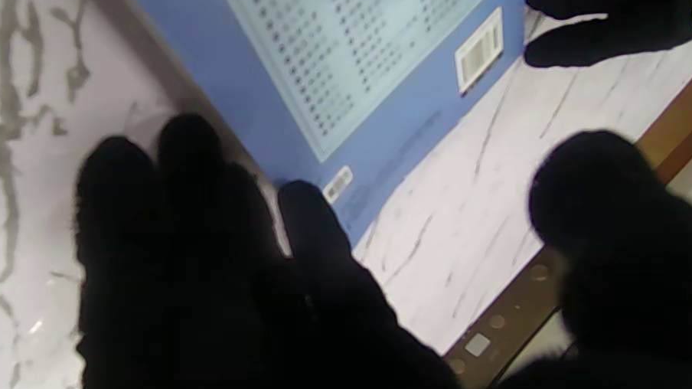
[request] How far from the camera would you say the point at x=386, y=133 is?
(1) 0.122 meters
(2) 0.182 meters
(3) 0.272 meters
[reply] 2
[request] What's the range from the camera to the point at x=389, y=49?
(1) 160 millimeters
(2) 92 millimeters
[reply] 1
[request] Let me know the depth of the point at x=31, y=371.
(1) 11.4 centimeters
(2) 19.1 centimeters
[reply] 1
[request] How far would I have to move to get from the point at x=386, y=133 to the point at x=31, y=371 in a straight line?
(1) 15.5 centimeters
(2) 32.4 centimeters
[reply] 1
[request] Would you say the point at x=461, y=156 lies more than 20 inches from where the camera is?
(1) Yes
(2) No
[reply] 2
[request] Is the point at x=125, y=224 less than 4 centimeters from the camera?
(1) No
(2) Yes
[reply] 1
